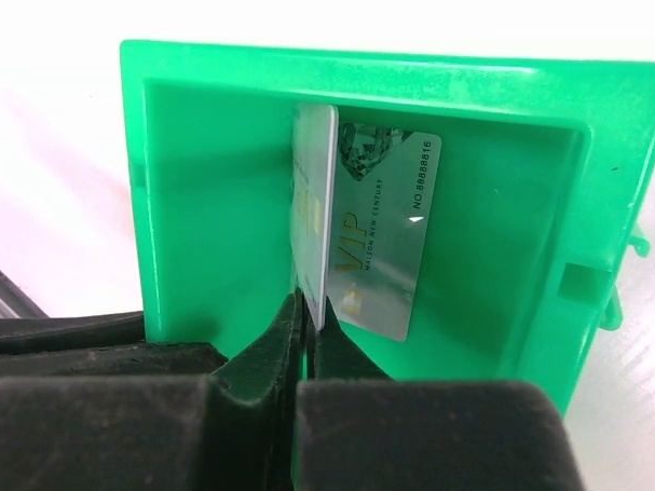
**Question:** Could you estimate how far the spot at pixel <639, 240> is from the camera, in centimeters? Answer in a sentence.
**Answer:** The depth of the spot at pixel <639, 240> is 12.9 centimeters.

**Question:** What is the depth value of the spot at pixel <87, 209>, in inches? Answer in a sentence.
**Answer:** The spot at pixel <87, 209> sits 10.4 inches from the camera.

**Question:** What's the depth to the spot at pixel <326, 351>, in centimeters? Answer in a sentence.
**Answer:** Seen from the camera, the spot at pixel <326, 351> lies at a depth of 9.3 centimeters.

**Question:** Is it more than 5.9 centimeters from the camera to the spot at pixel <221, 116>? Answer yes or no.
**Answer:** yes

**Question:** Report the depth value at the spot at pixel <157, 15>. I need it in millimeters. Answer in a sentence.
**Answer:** The spot at pixel <157, 15> lies at roughly 195 millimeters from the camera.

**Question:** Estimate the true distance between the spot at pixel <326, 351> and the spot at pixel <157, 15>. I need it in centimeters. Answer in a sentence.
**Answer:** The vector from the spot at pixel <326, 351> to the spot at pixel <157, 15> has a length of 18.4 centimeters.

